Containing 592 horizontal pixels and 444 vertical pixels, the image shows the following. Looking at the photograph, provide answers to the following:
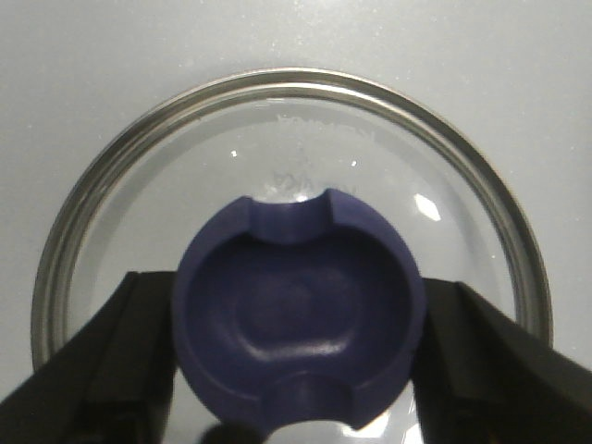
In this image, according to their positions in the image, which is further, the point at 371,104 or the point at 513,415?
the point at 371,104

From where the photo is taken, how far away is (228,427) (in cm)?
6.1

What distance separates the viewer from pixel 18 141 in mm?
185

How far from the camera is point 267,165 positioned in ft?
0.597

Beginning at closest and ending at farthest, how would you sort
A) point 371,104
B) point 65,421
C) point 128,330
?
point 65,421 < point 128,330 < point 371,104

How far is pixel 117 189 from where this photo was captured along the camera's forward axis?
17.5 cm

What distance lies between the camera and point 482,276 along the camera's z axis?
0.607 ft

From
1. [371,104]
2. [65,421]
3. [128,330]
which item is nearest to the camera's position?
[65,421]

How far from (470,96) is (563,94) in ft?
0.128

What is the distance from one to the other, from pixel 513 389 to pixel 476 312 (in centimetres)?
1.7

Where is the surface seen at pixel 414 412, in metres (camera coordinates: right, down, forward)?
(0.046, 0.083, 0.180)

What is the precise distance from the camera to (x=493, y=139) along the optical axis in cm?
18.8

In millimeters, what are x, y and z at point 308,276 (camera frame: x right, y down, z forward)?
(2, 16, 95)

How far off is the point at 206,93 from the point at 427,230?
10.3cm

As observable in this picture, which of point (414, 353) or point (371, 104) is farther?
point (371, 104)

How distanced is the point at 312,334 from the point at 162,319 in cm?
3.0

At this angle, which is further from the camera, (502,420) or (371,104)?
(371,104)

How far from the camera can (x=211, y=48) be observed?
7.43 inches

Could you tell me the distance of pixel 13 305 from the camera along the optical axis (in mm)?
181

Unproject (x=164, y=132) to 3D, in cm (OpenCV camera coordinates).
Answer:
(-4.9, -2.6, 16.9)

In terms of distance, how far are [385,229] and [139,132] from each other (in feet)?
0.363

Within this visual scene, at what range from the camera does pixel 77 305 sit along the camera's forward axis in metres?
0.174

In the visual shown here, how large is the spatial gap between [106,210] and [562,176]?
18.4 cm
